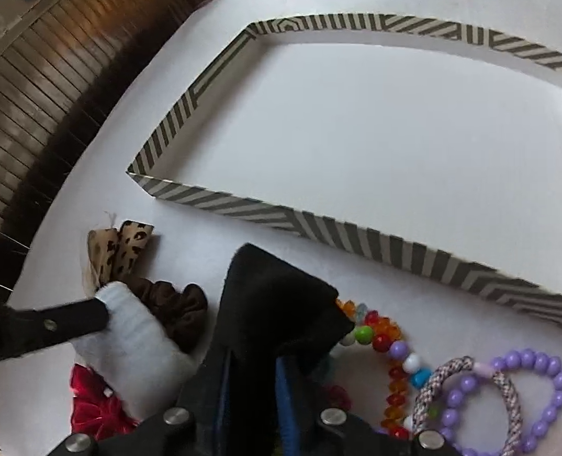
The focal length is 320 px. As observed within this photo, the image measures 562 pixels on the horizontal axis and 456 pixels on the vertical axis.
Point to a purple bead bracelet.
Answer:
(551, 386)

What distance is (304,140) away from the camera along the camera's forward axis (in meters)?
0.232

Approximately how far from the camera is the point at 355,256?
0.175 m

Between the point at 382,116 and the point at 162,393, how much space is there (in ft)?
0.748

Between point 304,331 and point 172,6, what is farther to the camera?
point 172,6

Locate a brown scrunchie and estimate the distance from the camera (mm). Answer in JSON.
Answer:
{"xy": [169, 297], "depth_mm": 180}

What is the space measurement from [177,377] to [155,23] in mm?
656

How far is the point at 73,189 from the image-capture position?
0.327 metres

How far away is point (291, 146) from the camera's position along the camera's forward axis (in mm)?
233

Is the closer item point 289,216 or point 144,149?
point 289,216

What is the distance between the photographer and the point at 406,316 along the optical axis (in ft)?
0.492

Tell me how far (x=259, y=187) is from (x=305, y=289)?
11.9cm

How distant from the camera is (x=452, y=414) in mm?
113

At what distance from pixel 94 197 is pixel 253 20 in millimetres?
310

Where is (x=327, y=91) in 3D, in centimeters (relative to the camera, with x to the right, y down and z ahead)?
(4.1, -11.7, 25.4)

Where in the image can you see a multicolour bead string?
[389,344]

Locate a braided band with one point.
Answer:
[509,401]

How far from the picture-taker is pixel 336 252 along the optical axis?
0.591 feet

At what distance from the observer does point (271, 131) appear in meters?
0.248

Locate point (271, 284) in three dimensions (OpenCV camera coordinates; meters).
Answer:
(-0.004, 0.021, 0.117)

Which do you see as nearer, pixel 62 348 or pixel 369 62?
pixel 62 348
